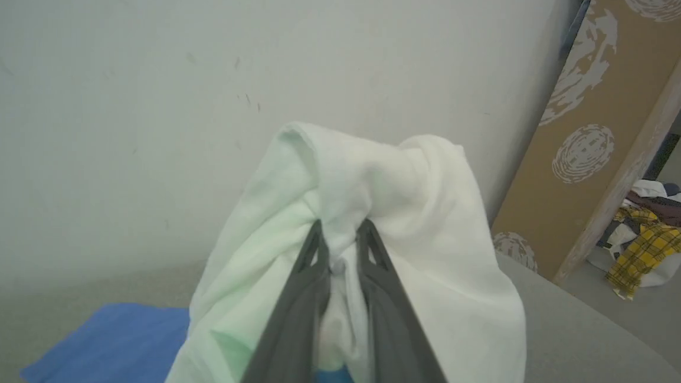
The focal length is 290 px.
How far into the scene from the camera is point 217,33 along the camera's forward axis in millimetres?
399

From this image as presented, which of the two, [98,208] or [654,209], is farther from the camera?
[654,209]

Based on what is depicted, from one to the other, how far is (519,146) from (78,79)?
114.1 centimetres

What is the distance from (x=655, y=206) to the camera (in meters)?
1.029

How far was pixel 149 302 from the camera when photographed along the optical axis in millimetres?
330

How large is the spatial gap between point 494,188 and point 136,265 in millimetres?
1056

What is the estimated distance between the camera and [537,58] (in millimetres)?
812

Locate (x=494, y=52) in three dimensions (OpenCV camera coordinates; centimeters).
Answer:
(39.1, -35.3, 70.7)

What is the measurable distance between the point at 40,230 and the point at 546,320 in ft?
2.364

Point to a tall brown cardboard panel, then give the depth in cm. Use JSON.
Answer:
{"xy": [615, 117], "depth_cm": 74.2}

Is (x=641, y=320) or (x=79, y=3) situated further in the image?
(x=641, y=320)

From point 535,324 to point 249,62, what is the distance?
0.555 meters

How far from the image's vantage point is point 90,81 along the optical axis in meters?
0.356

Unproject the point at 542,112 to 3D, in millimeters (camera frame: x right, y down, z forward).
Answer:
(671, -263, 918)

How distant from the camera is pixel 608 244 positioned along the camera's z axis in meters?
1.119

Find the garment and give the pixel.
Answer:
(425, 228)

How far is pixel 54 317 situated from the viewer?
0.292 m

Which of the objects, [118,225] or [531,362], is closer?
[531,362]

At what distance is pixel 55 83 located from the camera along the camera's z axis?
1.113 ft
